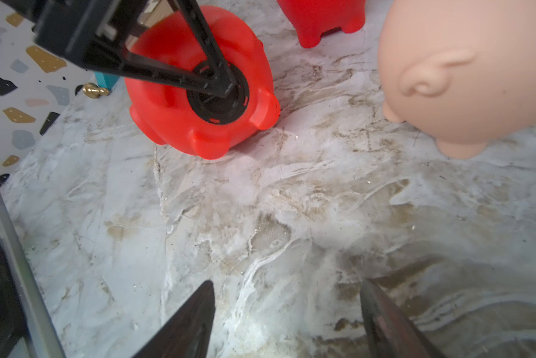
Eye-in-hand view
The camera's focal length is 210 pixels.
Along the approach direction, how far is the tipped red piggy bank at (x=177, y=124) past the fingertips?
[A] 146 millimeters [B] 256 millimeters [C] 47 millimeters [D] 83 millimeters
[D] 83 millimeters
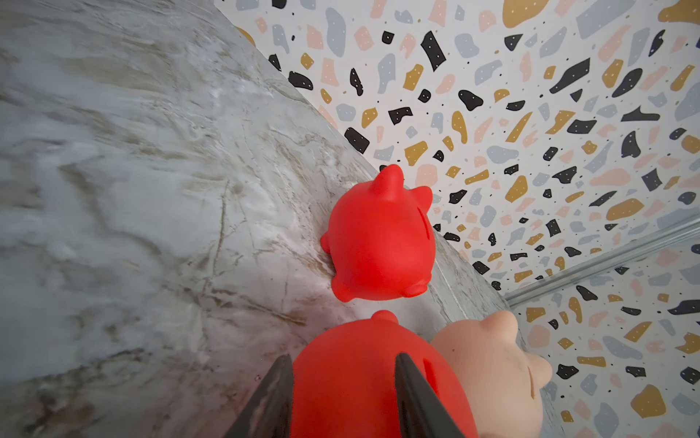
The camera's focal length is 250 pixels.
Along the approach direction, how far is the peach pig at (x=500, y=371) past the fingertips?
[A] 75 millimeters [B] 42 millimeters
[A] 75 millimeters
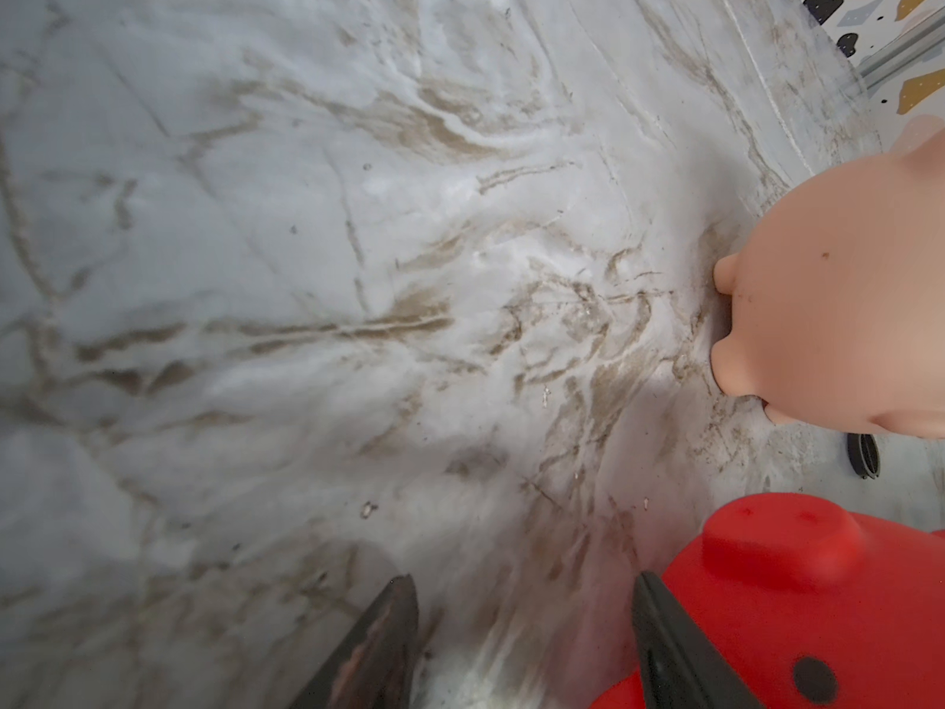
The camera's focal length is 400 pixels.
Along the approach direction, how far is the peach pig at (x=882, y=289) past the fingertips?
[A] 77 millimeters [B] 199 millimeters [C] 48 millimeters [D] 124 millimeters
[A] 77 millimeters
